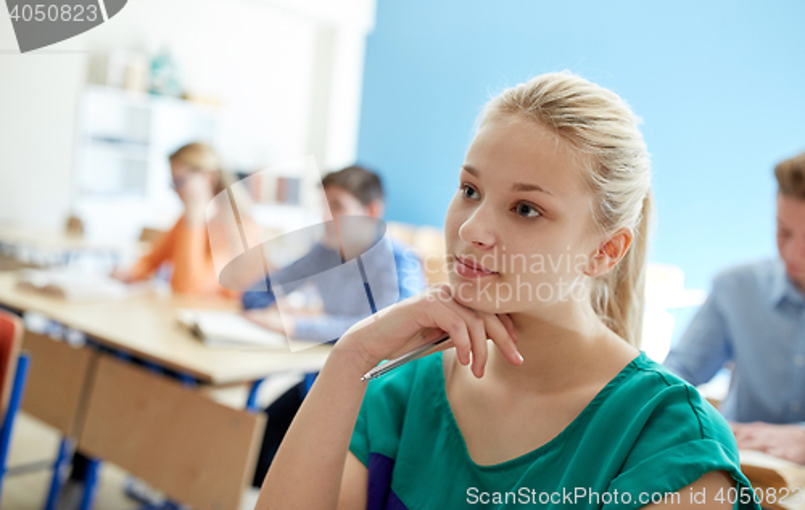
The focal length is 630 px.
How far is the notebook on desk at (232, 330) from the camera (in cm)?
170.6
